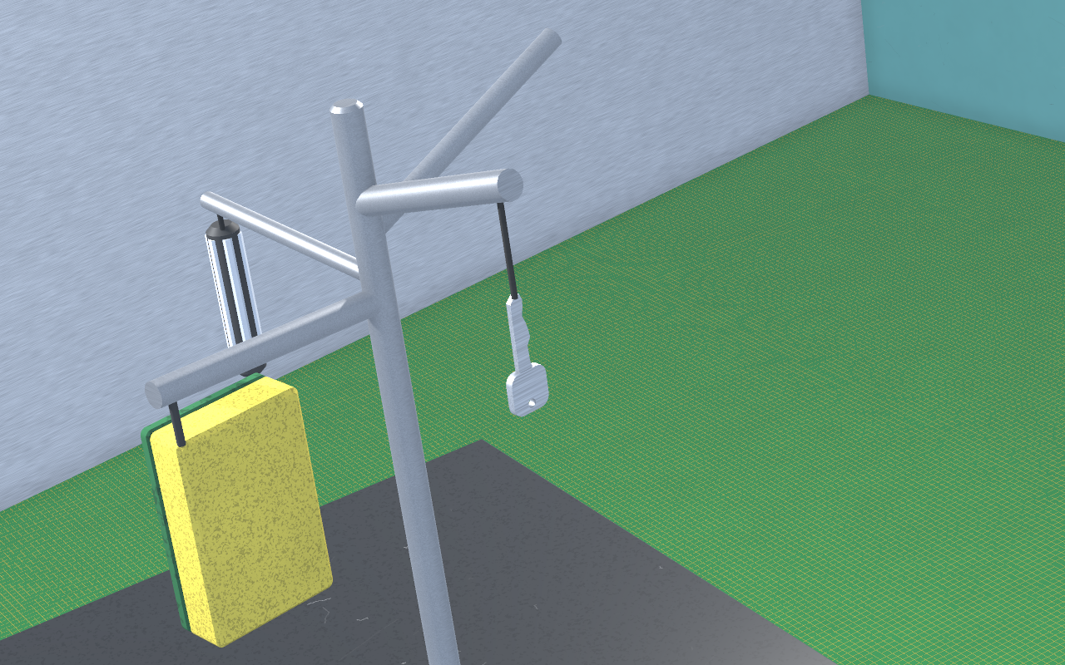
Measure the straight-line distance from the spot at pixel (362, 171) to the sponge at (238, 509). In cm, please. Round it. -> 15 centimetres
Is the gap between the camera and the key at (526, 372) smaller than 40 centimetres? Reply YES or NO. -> NO
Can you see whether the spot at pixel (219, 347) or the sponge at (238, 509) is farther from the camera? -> the spot at pixel (219, 347)
